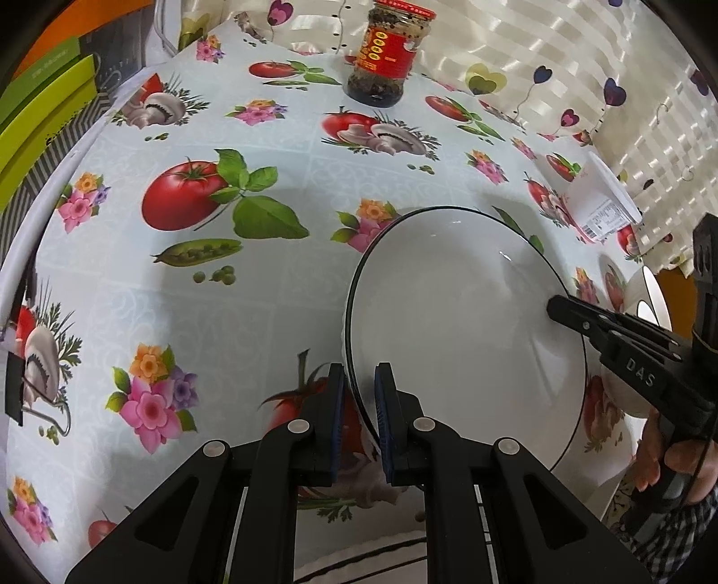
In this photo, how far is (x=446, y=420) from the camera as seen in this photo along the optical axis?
140 mm

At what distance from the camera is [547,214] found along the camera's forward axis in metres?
0.260

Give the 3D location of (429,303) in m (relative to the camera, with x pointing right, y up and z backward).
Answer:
(0.043, -0.001, -0.160)

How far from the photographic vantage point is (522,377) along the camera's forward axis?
0.518 feet

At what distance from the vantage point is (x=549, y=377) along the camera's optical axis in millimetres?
155

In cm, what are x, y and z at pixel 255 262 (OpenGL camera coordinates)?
(-5.8, 2.2, -15.0)

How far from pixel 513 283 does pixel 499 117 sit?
0.399m

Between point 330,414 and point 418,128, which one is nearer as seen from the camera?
point 330,414

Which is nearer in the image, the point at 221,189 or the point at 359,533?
the point at 359,533

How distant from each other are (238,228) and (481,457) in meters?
0.168

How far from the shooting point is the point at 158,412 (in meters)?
0.105

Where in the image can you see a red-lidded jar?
[382,59]

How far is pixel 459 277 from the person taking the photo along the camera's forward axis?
0.171m

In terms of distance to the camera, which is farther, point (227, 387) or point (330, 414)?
point (227, 387)

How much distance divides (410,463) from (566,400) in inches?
6.00

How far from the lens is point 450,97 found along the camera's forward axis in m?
0.335

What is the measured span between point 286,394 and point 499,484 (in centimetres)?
10.3

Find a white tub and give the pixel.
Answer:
(601, 202)

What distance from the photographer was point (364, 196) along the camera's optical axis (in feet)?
0.619
